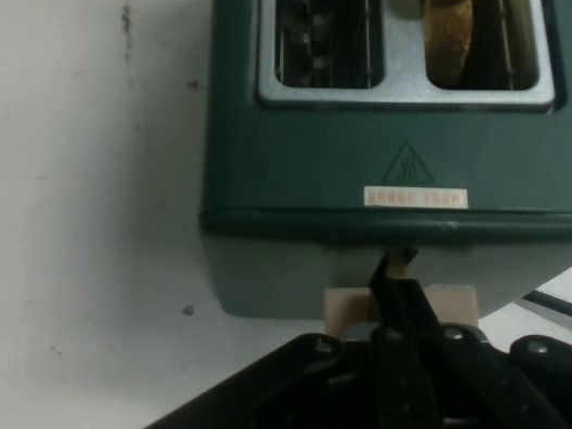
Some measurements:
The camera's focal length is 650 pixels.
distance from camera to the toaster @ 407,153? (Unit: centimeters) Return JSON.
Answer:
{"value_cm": 19.5}
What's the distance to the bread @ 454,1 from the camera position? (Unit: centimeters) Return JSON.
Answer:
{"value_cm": 21.0}
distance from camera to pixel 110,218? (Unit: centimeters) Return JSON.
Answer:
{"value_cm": 35.7}
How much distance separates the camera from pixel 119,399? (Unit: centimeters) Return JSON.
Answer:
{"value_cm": 32.8}
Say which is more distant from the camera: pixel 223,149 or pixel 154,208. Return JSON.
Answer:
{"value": "pixel 154,208"}
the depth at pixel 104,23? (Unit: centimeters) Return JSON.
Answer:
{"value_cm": 39.6}
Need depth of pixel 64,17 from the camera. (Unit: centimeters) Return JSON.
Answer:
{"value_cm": 39.6}
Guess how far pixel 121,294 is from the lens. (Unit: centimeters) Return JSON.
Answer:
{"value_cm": 34.4}
